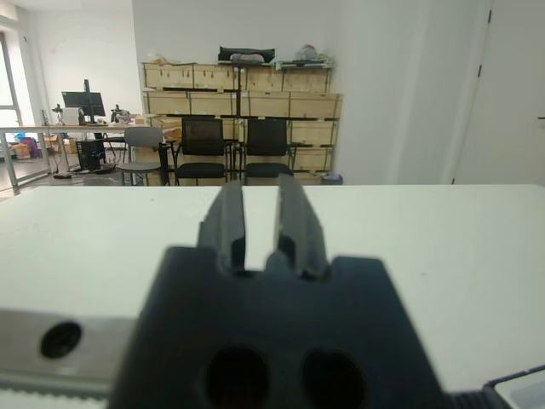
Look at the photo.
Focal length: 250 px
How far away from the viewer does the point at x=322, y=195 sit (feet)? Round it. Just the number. 2
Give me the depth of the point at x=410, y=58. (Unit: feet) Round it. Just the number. 8
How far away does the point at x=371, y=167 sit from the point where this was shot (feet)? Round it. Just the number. 9
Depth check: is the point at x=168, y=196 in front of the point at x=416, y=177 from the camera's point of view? Yes.
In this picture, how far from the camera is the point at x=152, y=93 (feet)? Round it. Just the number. 9
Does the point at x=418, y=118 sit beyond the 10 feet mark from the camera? No.
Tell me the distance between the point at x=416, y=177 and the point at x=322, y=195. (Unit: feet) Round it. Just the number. 8
